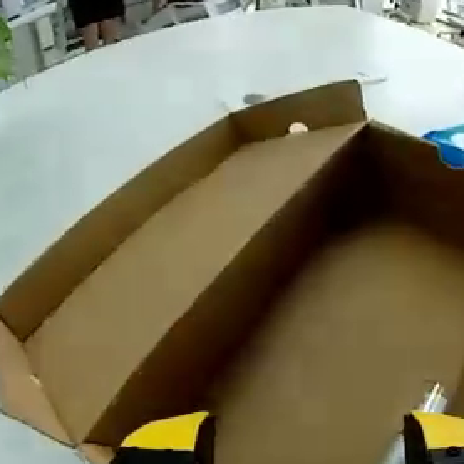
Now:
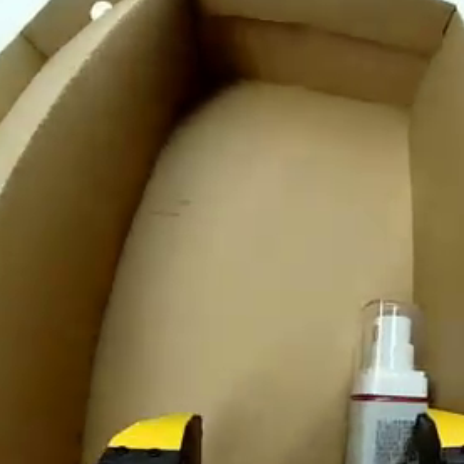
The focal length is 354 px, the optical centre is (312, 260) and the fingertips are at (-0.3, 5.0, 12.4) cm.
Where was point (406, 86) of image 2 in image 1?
out of view
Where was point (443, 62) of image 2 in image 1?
out of view
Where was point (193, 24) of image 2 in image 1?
[360, 165]
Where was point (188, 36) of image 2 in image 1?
[355, 173]
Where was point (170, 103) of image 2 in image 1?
[329, 218]
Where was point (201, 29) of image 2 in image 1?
[365, 170]
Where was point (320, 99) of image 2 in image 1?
[436, 242]
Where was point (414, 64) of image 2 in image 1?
out of view
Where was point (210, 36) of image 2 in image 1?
[369, 176]
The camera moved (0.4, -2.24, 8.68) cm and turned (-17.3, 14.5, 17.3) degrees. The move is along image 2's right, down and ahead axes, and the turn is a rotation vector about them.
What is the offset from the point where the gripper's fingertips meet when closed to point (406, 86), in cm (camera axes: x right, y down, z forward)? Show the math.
In image 1: out of view, so can't triangulate
Depth by eye ≈ 20.5 cm
Right of the camera ≈ 6.1 cm
Down from the camera ≈ -11.4 cm
Offset = (right, down, depth) - fingertips = (6.1, -11.4, 20.5) - (-0.3, 5.0, 12.4) = (6.4, -16.4, 8.1) cm
Between the fingers? no
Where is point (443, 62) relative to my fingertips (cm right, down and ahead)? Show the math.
In image 1: out of view, so can't triangulate
Depth by eye ≈ 16.6 cm
Right of the camera ≈ 7.3 cm
Down from the camera ≈ -11.1 cm
Offset = (right, down, depth) - fingertips = (7.3, -11.1, 16.6) - (-0.3, 5.0, 12.4) = (7.6, -16.1, 4.2) cm
Between the fingers? no
